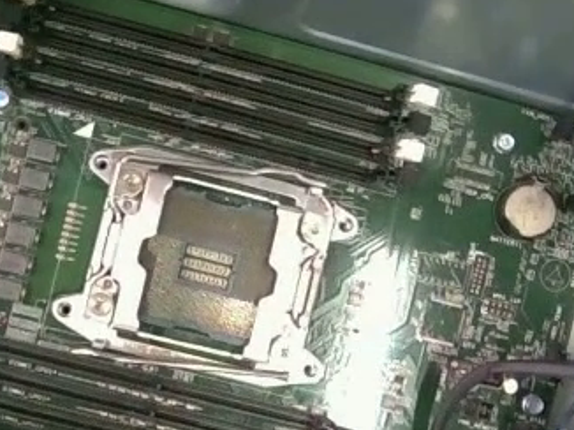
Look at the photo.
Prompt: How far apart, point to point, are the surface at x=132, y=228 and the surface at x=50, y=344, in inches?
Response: 2.1 inches

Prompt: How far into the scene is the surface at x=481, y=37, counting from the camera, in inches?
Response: 9.8 inches

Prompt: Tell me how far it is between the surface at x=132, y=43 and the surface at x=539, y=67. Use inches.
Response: 5.7 inches

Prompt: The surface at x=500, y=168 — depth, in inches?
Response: 11.3 inches

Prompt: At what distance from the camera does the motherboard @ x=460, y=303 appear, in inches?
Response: 10.9 inches

